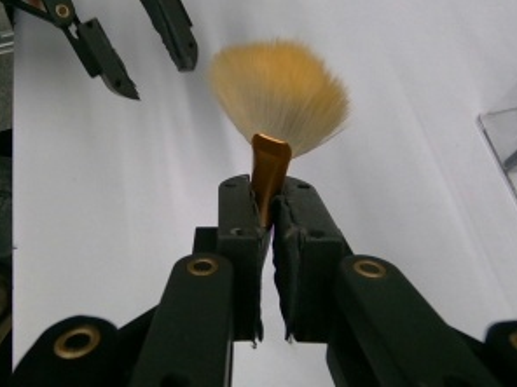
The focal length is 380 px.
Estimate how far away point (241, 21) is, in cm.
30.0
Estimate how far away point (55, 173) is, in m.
0.265
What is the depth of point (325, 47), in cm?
28.3
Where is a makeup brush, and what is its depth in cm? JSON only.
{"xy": [278, 91], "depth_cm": 9.7}
